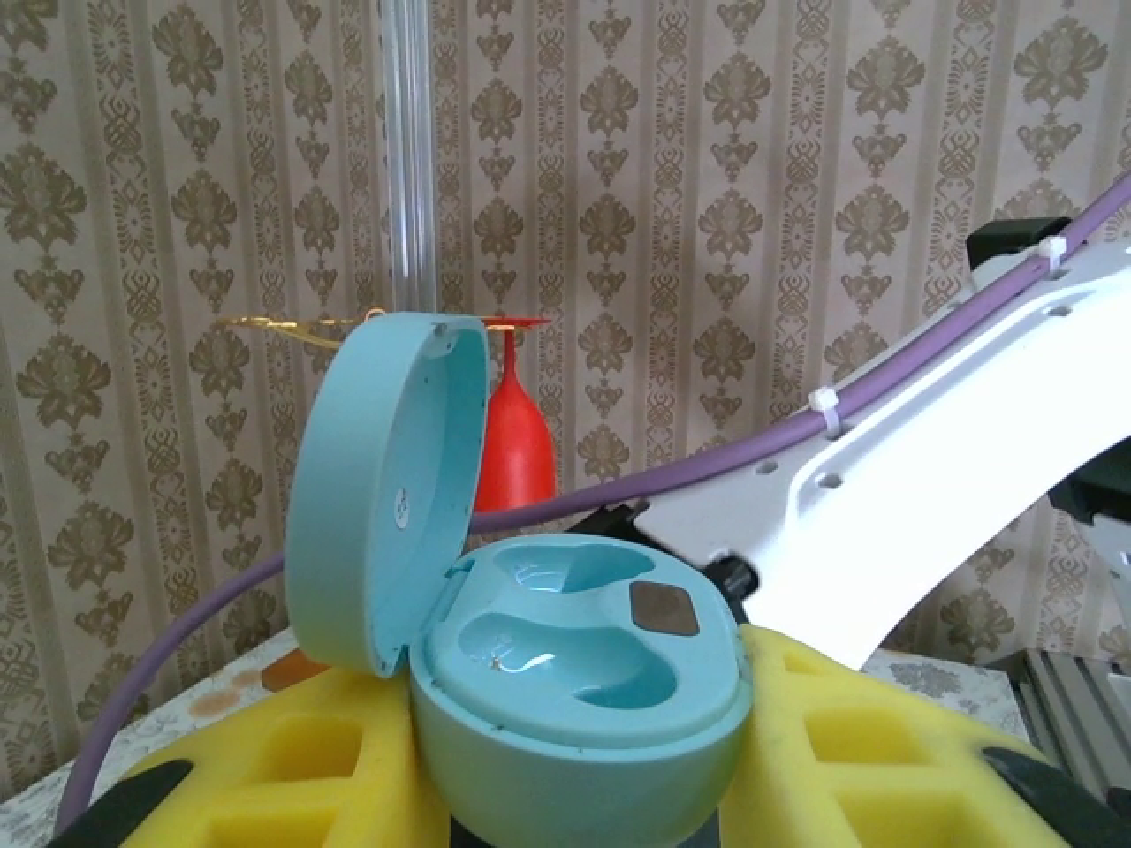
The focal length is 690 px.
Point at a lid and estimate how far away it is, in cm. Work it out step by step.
Location: (410, 357)
Edge pixels: (352, 667), (414, 313)
Apparent span = sqrt((414 - 352)**2 + (667 - 313)**2) = 359 px
Physical span ~ 3.6 cm
Distance = focal length * physical span / apparent span = 690 * 3.6 / 359 = 6.9 cm
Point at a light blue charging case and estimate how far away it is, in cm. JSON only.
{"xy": [630, 758], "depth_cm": 6.2}
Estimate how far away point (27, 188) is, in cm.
49.5
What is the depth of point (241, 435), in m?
0.686
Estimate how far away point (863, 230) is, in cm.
69.4
